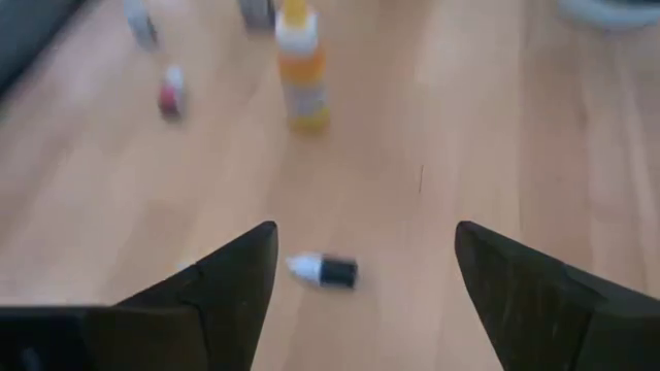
Is the small dark bottle at pixel [325, 270] nearer the camera than point [434, 106], or is it the reverse?
Answer:
small dark bottle at pixel [325, 270]
From the camera, how far is point [146, 170] in inches? Just the number.
Answer:
11.0
Who is nearer to the camera, point [381, 336] or point [468, 256]?
Answer:
point [468, 256]
Can you estimate how far point [381, 336] is from the small dark bottle at pixel [325, 270] in inches? Just the number.
Answer:
2.2
In the actual world, point [434, 106] is how far from point [395, 282] in inches? Just the number.
Answer:
6.2
Looking at this photo, is point [395, 282] or point [480, 145] farther from where the picture was taken?
Answer:
point [480, 145]
